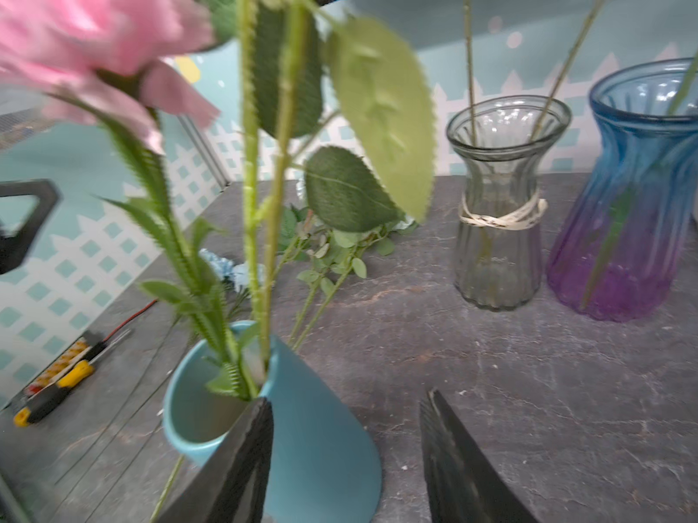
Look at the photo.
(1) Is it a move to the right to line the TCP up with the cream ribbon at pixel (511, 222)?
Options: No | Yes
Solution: Yes
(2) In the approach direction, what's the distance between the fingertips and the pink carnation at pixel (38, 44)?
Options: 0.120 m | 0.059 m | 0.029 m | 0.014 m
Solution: 0.029 m
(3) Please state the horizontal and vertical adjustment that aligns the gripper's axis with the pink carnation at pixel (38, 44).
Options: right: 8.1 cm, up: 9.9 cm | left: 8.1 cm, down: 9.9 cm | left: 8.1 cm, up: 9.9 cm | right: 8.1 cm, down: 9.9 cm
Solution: left: 8.1 cm, up: 9.9 cm
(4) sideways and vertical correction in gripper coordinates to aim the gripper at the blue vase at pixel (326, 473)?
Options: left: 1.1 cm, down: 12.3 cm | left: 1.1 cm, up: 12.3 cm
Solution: left: 1.1 cm, down: 12.3 cm
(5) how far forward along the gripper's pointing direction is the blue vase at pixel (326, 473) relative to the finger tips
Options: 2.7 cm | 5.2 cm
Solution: 5.2 cm
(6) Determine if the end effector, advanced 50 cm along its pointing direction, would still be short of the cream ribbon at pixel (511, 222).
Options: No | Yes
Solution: No
